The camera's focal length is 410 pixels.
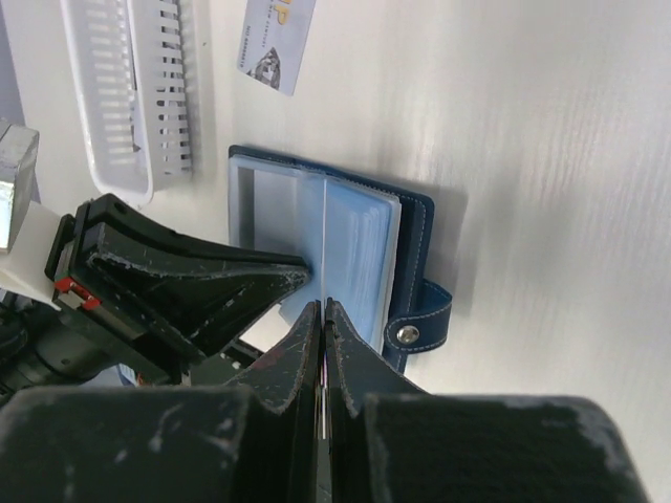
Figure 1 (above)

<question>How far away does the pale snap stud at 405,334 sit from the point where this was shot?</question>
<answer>Approximately 18.9 cm.</answer>
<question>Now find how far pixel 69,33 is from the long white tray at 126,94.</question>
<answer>Approximately 5.6 cm.</answer>
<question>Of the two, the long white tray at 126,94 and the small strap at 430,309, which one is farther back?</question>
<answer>The long white tray.</answer>
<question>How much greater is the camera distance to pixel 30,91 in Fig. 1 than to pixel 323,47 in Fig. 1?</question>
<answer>Approximately 28.7 cm.</answer>
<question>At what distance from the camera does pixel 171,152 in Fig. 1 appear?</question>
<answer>Approximately 30.3 cm.</answer>
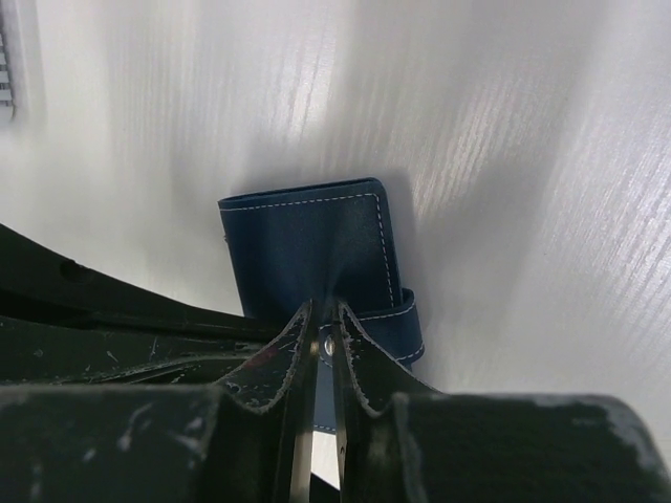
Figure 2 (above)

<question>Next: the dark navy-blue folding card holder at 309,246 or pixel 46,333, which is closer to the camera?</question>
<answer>Pixel 46,333.</answer>
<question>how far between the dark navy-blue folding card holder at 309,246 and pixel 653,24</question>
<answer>Approximately 11.7 cm.</answer>
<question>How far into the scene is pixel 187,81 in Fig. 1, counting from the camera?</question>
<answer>Approximately 30.3 cm.</answer>
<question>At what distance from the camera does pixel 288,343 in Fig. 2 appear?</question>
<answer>Approximately 10.1 cm.</answer>
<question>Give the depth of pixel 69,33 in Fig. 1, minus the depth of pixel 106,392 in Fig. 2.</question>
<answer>28.2 cm.</answer>
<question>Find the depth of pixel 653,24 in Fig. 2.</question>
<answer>Approximately 10.2 cm.</answer>
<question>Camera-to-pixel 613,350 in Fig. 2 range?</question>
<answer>Approximately 12.7 cm.</answer>
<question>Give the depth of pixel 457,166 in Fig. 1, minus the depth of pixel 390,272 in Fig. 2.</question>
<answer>4.6 cm.</answer>
